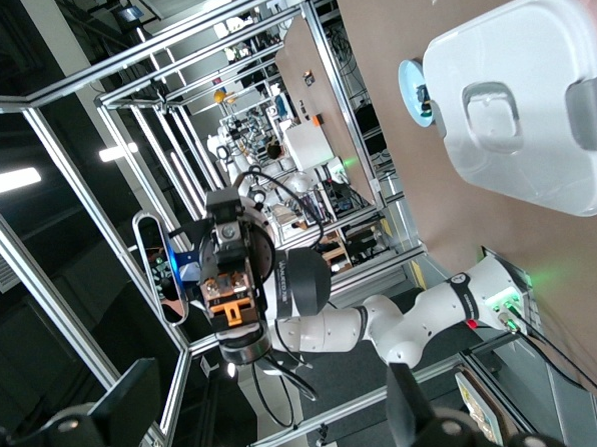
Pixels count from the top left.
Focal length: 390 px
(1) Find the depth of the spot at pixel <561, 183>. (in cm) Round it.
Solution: About 42 cm from the camera.
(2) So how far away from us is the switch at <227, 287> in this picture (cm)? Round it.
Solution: Its depth is about 24 cm.
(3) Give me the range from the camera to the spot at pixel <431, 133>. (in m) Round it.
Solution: 1.10 m.
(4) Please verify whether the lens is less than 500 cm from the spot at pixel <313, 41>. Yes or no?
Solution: yes
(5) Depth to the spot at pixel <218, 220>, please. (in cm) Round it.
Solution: 29 cm, roughly.
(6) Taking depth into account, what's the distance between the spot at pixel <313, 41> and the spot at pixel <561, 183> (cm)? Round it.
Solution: They're about 199 cm apart.
